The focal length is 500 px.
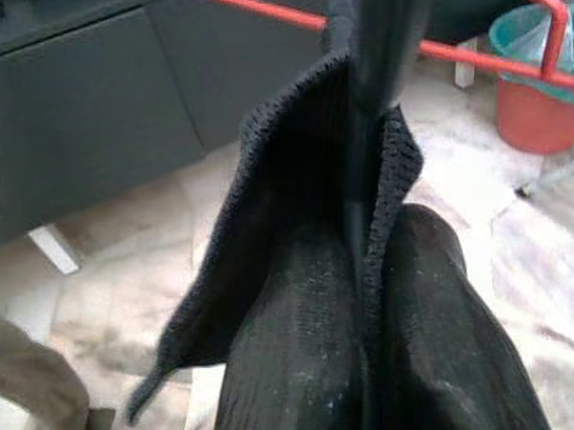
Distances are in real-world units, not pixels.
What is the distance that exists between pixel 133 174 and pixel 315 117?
86.9cm

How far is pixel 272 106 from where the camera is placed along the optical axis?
0.242 feet

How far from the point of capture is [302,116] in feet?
0.250

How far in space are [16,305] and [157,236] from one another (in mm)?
299

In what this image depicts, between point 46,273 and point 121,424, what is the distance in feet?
1.289

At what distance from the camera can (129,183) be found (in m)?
0.905

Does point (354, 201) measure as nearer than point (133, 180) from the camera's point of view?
Yes

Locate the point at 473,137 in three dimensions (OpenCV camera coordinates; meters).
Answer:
(0.436, -0.183, 1.117)

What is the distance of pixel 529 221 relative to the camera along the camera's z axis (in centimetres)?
93.6

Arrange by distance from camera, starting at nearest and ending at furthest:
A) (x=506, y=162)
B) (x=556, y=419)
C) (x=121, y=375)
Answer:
(x=556, y=419), (x=121, y=375), (x=506, y=162)

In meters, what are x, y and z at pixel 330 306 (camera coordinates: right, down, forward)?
(0.005, 0.011, 0.061)

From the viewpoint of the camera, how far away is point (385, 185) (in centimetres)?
7.1

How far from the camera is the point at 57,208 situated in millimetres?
880

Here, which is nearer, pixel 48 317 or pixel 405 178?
pixel 405 178

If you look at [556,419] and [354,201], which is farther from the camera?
[556,419]

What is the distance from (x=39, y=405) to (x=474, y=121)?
103.2 centimetres

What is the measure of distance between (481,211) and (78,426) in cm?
80.9

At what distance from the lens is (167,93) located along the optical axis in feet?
2.702

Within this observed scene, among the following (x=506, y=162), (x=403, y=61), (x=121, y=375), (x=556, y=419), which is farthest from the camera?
(x=506, y=162)

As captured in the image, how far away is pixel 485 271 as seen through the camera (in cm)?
88.4

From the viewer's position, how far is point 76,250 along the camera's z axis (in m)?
1.084

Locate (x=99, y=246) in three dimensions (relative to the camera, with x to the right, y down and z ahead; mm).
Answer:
(-401, 67, 1086)

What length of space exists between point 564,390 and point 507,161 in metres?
0.504
